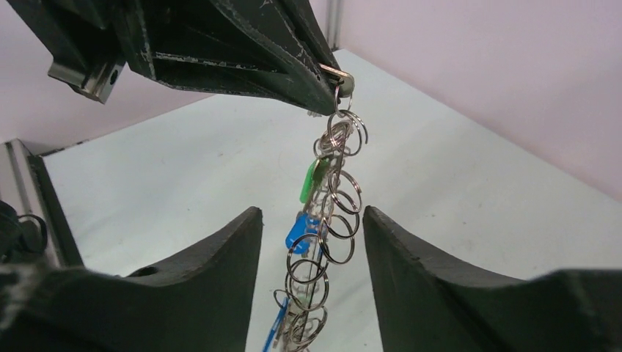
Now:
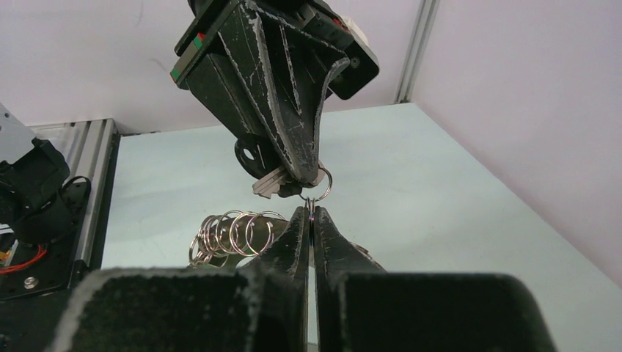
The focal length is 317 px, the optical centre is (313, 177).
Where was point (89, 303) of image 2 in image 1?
on the gripper
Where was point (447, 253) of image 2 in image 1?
[428, 178]
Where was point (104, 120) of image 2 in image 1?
[7, 143]
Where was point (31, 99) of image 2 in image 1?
out of view
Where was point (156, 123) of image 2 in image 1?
[78, 131]
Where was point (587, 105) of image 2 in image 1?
[509, 17]
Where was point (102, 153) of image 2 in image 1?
[28, 182]
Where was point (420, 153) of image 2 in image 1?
[370, 95]
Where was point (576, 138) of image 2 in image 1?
[504, 49]
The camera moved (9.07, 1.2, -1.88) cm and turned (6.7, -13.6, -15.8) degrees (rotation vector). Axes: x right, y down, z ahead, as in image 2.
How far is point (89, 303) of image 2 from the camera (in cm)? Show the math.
Match in image 1: it moves with the camera, so can't triangulate
Estimated depth ≈ 3.3 cm
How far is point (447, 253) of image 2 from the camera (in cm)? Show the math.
Match in image 1: (428, 178)
Lens distortion: small
With the camera's turn undone = (428, 178) rotated by (-6.7, 13.6, 15.8) degrees = (514, 265)
Disparity in x = 514 - 447 = 67 px
Pixels from centre = 514 - 313 = 201 px
Depth = (focal length × move right - pixels from centre × move ahead) / disparity = (317 × 9.07 - 201 × (-1.88)) / 67 = (2875.19 - (-377.88)) / 67 = 3253.07 / 67 = 48.6 cm
